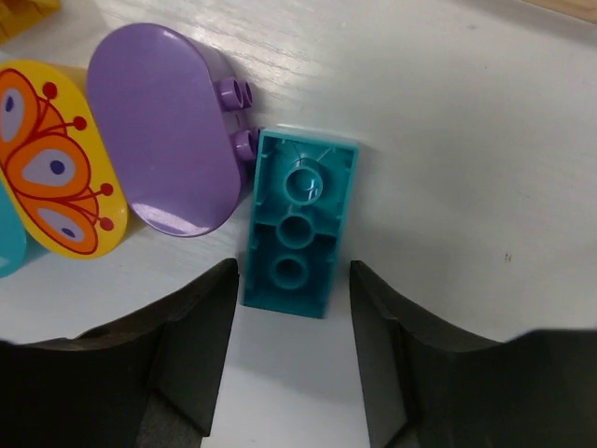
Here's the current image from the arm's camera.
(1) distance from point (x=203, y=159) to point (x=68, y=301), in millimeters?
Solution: 110 millimeters.
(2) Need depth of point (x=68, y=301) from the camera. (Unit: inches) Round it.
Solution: 6 inches.
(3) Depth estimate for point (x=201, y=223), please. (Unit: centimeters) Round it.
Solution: 12 centimeters.
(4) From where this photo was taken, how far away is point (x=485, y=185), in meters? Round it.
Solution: 0.14 meters.
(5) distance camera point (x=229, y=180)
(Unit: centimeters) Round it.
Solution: 11 centimeters.
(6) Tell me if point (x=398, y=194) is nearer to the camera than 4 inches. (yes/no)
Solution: No.
